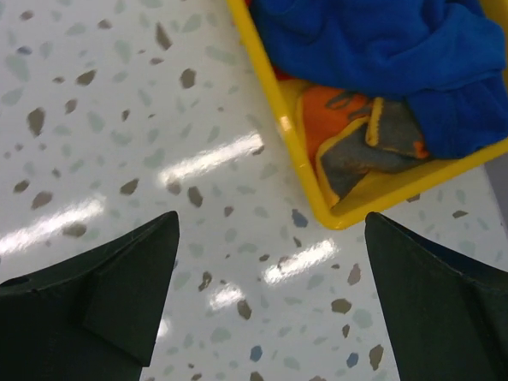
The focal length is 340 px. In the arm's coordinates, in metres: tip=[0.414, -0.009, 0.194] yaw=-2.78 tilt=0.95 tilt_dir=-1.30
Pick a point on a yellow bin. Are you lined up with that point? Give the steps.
Yellow bin: at (323, 211)
Going straight down, the gripper lands at: (249, 210)
Offset right in the image ≈ 0.058 m
Offset up in the image ≈ 0.001 m
Image right, in the arm's axes = (cos(yaw), sin(yaw)) = (cos(-2.78), sin(-2.78)) = (-0.935, -0.354)
Image up, in the arm's axes = (-sin(yaw), cos(yaw)) = (0.354, -0.935)
Move = offset right * image right + offset up * image up = 0.058 * (-0.935, -0.354) + 0.001 * (0.354, -0.935) = (-0.054, -0.021) m
New position = tip + move = (0.414, -0.009) + (-0.054, -0.021) = (0.360, -0.030) m
Distance to move = sqrt((-0.054)^2 + (-0.021)^2) = 0.058 m
Lined up (within 0.02 m)? 0.058 >= 0.02, so no
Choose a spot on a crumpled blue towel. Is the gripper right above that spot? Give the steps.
Crumpled blue towel: at (379, 30)
Going straight down, the gripper lands at: (249, 210)
Offset right in the image ≈ 0.094 m
Offset up in the image ≈ 0.140 m
Image right, in the arm's axes = (cos(yaw), sin(yaw)) = (cos(-2.78), sin(-2.78)) = (-0.935, -0.354)
Image up, in the arm's axes = (-sin(yaw), cos(yaw)) = (0.354, -0.935)
Move = offset right * image right + offset up * image up = 0.094 * (-0.935, -0.354) + 0.140 * (0.354, -0.935) = (-0.038, -0.164) m
New position = tip + move = (0.414, -0.009) + (-0.038, -0.164) = (0.376, -0.173) m
Distance to move = sqrt((-0.038)^2 + (-0.164)^2) = 0.168 m
Lined up (within 0.02 m)? 0.168 >= 0.02, so no
